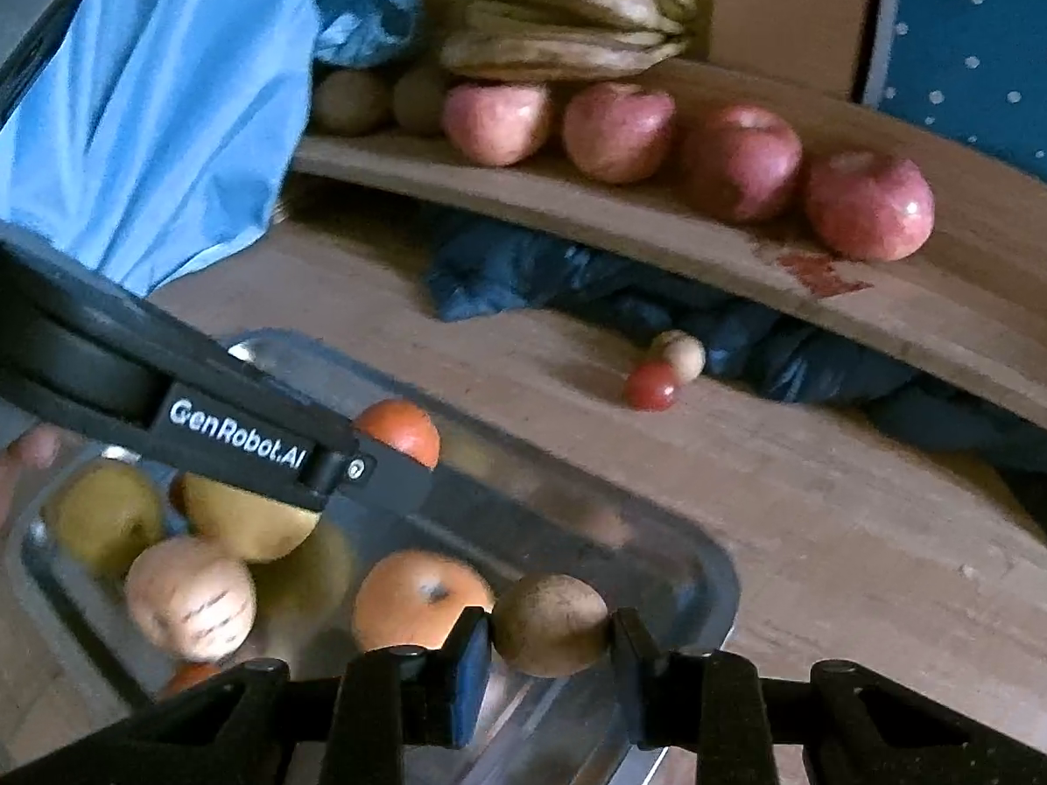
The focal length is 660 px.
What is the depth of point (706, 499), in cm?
28.7
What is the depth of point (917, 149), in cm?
28.6
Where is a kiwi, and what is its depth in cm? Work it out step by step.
Location: (550, 622)
Opposite edges: (551, 573), (551, 677)
Span in the image = 677 - 573 = 104 px
Physical span ≈ 2.3 cm
Depth = focal length * physical span / span in the image = 660 * 2.3 / 104 = 14.6 cm
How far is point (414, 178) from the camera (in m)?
0.364
